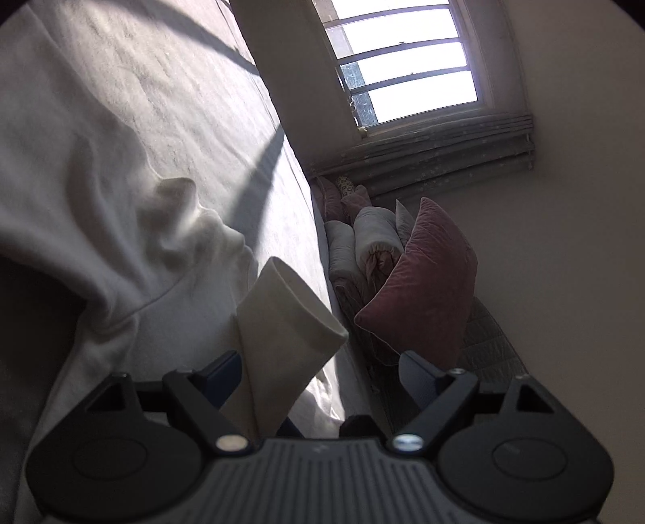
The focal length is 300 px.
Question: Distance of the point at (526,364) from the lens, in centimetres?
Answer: Maybe 109.5 centimetres.

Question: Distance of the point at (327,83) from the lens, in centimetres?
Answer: Maybe 191.5 centimetres.

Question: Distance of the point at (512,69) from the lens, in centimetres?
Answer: Maybe 174.5 centimetres.

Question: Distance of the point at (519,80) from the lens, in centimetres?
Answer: Maybe 179.7 centimetres.

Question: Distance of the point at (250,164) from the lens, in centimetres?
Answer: Maybe 42.0 centimetres.

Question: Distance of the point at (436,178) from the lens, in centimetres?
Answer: Maybe 233.4 centimetres.

